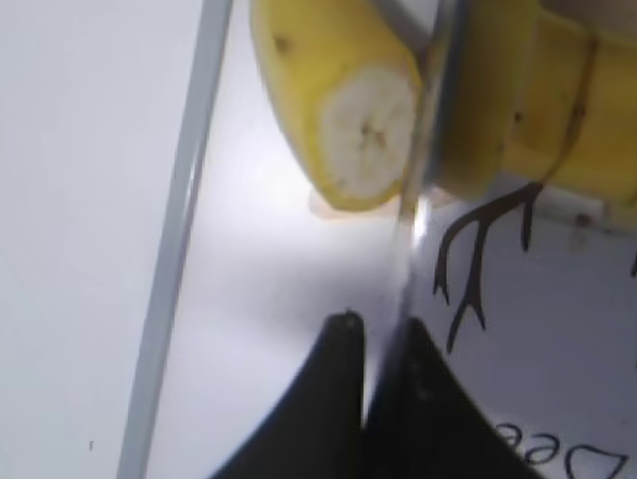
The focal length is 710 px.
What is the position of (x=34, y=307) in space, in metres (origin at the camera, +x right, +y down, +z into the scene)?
(-0.085, 0.020, 0.223)

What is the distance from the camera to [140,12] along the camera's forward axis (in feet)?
0.672

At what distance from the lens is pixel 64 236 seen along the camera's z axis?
21.9 centimetres

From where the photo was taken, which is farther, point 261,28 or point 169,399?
point 169,399

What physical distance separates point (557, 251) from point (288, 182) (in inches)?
2.90

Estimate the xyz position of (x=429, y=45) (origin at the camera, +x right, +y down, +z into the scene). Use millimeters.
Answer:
(29, -50, 182)

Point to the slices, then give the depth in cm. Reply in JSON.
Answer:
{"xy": [620, 115], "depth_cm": 14.6}

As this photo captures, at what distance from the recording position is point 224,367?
0.207 metres

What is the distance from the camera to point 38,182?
219 millimetres

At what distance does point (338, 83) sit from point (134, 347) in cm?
10.3

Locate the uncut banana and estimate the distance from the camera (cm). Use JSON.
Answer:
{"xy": [306, 13], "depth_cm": 16.6}

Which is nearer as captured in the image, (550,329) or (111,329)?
(550,329)

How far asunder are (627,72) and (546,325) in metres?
0.070

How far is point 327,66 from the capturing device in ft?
0.542

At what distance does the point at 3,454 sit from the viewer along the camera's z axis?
231 mm

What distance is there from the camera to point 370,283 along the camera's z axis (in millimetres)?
195

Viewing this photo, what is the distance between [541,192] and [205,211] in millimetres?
92

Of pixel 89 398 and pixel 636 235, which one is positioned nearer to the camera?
pixel 636 235

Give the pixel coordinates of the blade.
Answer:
[441,73]

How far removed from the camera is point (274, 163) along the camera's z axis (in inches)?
7.78
